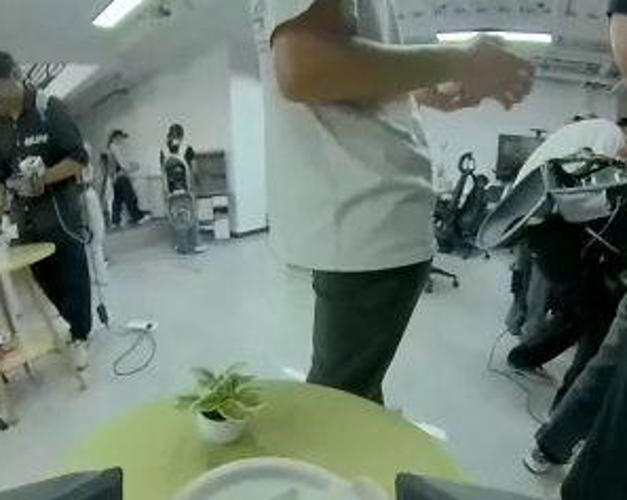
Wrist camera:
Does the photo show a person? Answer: yes
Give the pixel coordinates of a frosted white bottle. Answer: no frosted white bottle in this image
